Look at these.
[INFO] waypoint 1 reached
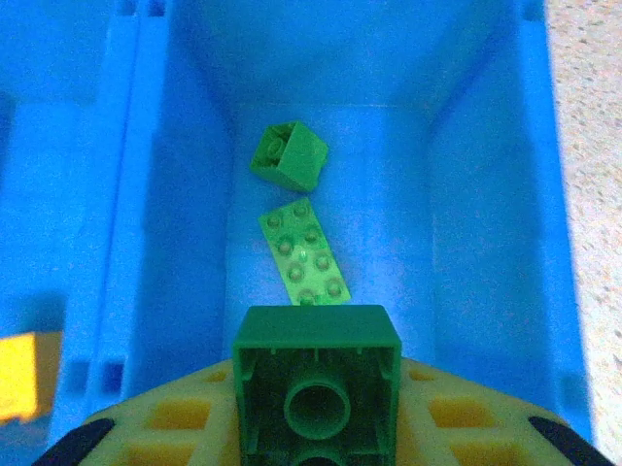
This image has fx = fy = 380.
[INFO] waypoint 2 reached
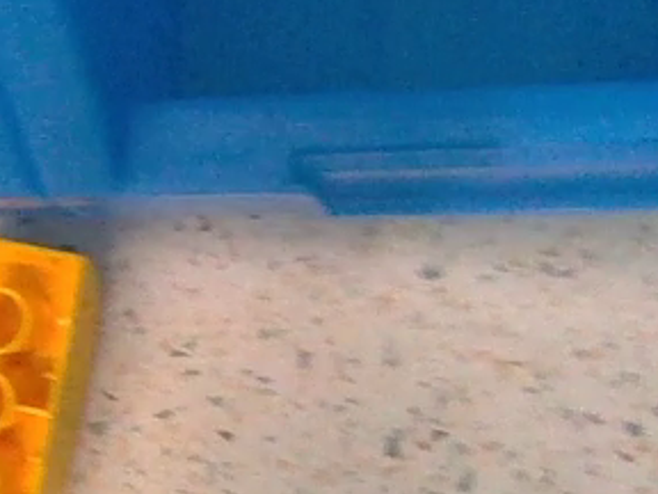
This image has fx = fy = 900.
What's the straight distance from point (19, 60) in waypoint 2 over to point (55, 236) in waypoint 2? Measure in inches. Looks like 3.5in.
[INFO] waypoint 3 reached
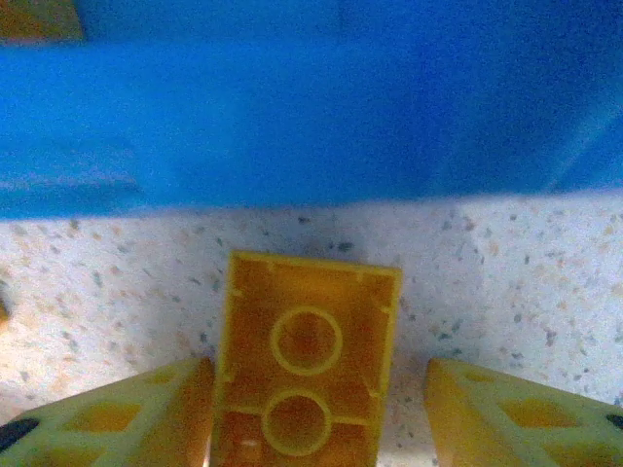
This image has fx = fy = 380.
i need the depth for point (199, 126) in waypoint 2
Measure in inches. Maybe 5.1in.
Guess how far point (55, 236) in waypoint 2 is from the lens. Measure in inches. Around 7.5in.
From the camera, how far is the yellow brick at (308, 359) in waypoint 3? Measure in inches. Looks like 3.2in.
